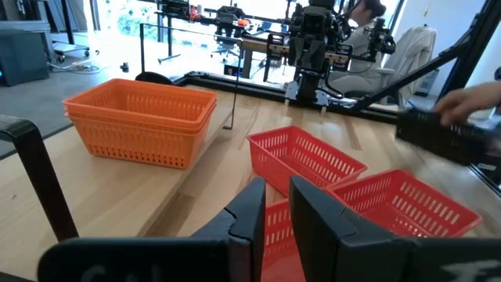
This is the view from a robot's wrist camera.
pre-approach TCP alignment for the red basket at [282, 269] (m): right 0.02, down 0.17
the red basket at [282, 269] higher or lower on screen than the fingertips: lower
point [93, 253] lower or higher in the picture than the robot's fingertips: lower
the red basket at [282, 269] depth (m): 0.28
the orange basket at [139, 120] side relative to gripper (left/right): left
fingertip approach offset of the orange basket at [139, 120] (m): 0.17
